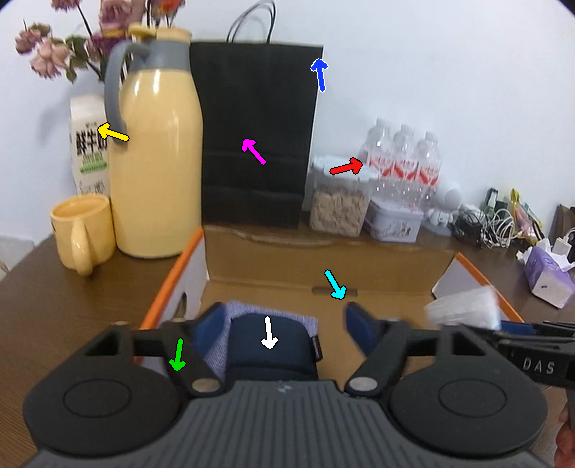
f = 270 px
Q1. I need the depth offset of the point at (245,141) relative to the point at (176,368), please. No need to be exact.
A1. 35 cm, approximately.

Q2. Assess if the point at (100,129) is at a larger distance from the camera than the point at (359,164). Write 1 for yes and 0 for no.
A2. 0

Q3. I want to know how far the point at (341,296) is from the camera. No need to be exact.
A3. I'd estimate 31 cm.

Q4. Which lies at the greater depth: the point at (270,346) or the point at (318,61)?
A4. Farther: the point at (318,61)

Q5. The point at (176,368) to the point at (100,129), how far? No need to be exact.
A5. About 44 cm.

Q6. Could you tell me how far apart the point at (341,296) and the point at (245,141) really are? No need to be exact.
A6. approx 29 cm

